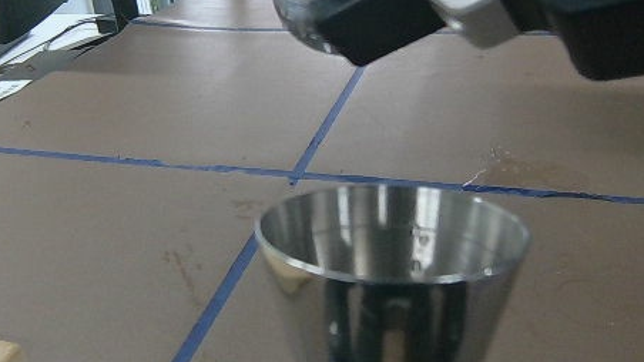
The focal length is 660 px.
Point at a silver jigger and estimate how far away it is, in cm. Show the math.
Position in the image: (375, 334)
Edge pixels: (281, 314), (499, 314)
Span in pixels = 499 - 281 = 218 px
True span ~ 7.0 cm
Distance from the camera = focal length * true span / span in pixels = 660 * 7.0 / 218 = 21.2 cm
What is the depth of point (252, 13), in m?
1.054
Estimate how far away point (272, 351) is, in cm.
38.7
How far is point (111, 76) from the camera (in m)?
0.834
